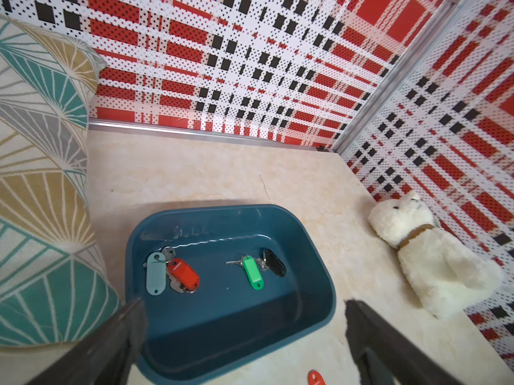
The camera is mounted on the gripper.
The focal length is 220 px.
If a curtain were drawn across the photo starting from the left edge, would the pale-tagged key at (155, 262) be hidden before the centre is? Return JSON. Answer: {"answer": "yes"}
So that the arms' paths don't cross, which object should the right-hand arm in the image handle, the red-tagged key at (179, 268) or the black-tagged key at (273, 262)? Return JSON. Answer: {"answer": "the black-tagged key"}
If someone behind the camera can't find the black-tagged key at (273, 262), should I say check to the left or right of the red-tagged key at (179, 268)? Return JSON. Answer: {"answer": "right"}
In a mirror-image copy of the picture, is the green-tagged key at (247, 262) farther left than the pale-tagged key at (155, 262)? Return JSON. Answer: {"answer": "yes"}
